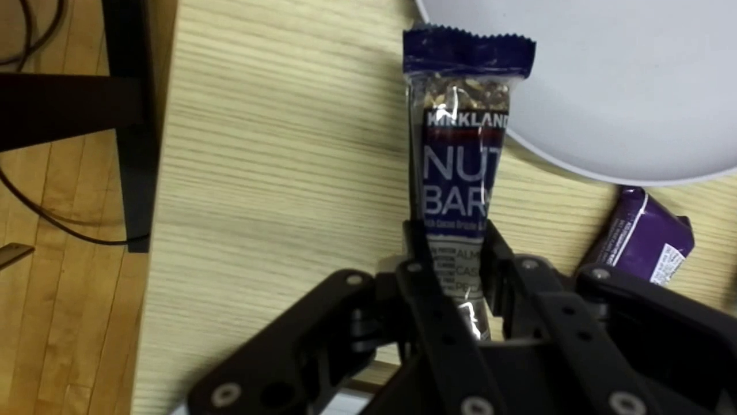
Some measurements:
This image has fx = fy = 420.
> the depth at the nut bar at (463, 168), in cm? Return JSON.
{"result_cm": 14.1}
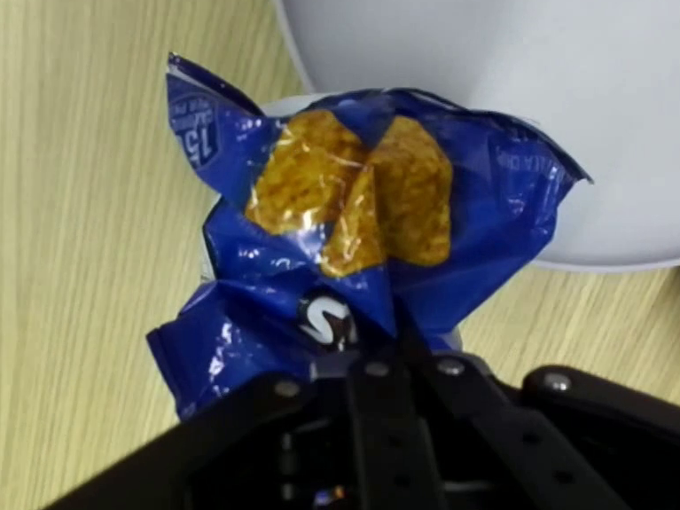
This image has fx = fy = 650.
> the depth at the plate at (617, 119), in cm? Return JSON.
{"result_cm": 26.2}
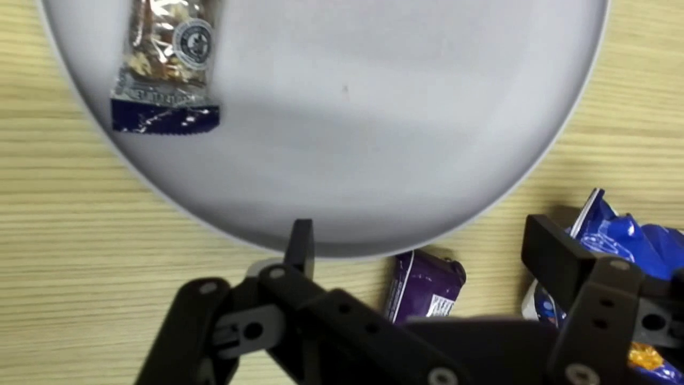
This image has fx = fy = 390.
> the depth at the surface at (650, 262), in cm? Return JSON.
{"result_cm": 21.8}
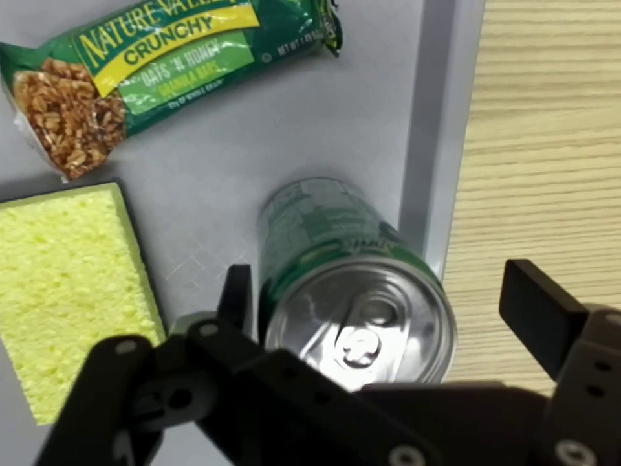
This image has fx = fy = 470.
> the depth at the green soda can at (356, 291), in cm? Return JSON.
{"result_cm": 12.9}
